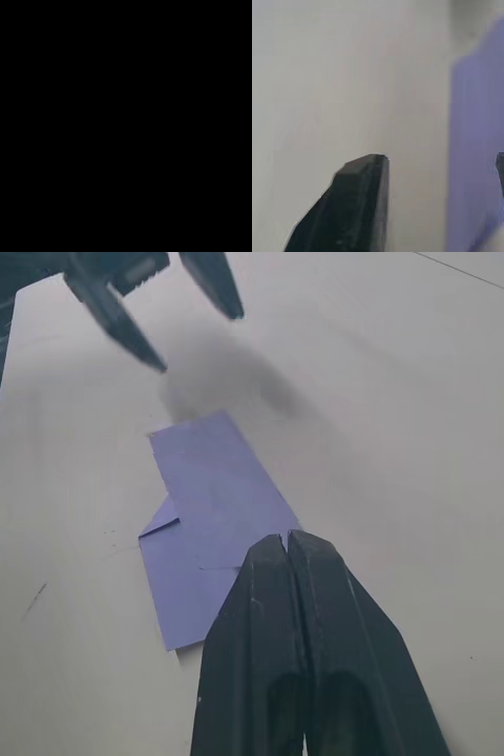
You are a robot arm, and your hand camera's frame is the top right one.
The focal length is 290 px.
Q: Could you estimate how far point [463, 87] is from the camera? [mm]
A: Maybe 167 millimeters.
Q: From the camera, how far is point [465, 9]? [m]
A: The depth is 0.22 meters.
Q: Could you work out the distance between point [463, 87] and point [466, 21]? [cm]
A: approx 7 centimeters
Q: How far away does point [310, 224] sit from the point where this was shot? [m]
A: Around 0.07 meters.
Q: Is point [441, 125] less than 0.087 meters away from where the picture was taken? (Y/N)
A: N
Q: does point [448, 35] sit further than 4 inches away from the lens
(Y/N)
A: Y
